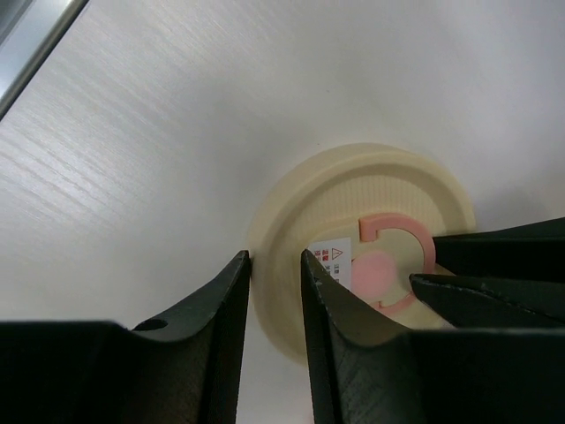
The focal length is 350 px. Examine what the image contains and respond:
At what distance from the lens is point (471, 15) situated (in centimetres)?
15.4

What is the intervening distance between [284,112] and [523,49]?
0.122 metres

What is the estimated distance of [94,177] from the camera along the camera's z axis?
0.446 feet

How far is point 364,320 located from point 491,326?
0.082m

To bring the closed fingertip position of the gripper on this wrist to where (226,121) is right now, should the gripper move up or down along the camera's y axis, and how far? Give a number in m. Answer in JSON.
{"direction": "up", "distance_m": 0.058}

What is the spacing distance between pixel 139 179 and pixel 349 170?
86mm

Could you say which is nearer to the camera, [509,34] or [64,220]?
[64,220]

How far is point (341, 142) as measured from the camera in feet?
0.515

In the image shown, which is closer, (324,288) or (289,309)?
(324,288)

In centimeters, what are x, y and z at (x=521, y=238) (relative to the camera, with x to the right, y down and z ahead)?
(9.8, 1.0, 14.1)

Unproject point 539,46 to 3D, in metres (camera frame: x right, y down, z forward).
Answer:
(0.126, -0.082, 0.167)

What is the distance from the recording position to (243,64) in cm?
13.7

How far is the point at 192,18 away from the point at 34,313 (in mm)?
138

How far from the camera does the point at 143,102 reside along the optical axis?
0.132 meters

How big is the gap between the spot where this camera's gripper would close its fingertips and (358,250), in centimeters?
3.8

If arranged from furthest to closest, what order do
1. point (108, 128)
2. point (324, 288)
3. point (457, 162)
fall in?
point (457, 162), point (108, 128), point (324, 288)

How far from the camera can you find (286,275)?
6.01 inches

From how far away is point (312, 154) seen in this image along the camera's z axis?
0.508ft

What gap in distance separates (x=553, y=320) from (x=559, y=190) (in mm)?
128

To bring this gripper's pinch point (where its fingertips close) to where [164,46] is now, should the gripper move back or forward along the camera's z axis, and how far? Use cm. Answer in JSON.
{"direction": "back", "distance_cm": 2.1}

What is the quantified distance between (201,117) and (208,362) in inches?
4.07

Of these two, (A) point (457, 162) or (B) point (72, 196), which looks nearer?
(B) point (72, 196)

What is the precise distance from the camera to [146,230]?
14.7 cm

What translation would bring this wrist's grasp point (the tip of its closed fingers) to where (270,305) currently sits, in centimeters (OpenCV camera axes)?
(-0.2, 2.0, 0.5)

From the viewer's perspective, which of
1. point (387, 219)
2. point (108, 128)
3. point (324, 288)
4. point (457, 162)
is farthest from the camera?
point (457, 162)

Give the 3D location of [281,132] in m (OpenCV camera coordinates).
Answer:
(-0.001, -0.036, 0.149)

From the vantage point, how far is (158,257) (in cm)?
15.2
